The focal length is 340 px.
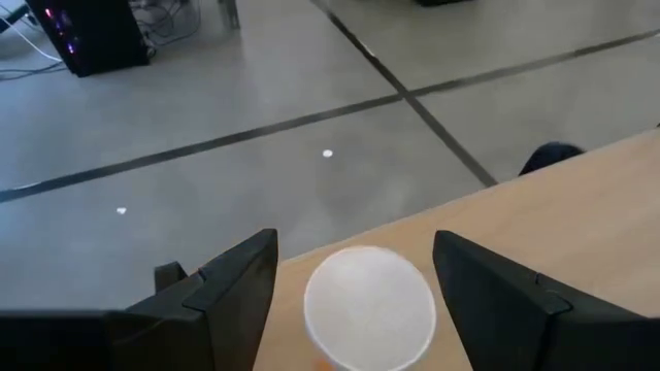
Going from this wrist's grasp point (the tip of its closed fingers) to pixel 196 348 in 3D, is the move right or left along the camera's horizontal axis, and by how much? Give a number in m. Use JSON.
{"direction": "left", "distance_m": 0.031}

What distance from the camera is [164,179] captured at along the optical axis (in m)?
1.629

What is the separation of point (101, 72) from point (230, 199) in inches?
62.27

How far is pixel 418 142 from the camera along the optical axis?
1.784 m

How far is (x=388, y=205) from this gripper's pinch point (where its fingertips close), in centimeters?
141.7

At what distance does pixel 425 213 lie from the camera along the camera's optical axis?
224 millimetres

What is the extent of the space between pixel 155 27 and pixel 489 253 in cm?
316.0

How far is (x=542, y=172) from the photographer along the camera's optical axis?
249 mm

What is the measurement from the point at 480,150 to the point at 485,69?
2.835 feet

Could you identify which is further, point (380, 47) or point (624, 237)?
point (380, 47)

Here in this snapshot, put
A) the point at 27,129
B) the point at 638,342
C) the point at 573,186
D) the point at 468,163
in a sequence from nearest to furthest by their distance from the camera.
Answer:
the point at 638,342, the point at 573,186, the point at 468,163, the point at 27,129

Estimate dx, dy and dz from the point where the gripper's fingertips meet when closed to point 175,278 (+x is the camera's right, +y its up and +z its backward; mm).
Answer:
(-83, -23, -46)

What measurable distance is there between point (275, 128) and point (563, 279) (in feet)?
5.842

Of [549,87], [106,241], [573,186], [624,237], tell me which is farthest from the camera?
[549,87]

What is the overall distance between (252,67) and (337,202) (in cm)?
132.5

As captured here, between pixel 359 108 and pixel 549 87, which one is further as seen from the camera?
pixel 549 87

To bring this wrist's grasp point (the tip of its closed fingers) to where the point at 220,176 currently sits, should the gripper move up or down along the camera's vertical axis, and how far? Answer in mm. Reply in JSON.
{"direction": "up", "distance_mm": 76}

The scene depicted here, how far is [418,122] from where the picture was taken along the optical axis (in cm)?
190.6

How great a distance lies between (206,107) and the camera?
6.591 feet

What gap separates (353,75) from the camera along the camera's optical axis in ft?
7.334

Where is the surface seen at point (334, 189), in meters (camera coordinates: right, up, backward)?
(0.011, -0.004, -1.576)

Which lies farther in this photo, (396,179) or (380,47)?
(380,47)

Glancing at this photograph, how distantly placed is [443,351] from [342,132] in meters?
1.724

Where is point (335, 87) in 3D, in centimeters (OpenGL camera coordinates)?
(2.1, 64.9, -214.3)

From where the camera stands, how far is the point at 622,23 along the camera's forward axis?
2.758 metres

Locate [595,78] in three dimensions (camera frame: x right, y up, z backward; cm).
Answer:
(175.9, 73.2, -220.7)

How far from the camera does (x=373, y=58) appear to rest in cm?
239.0
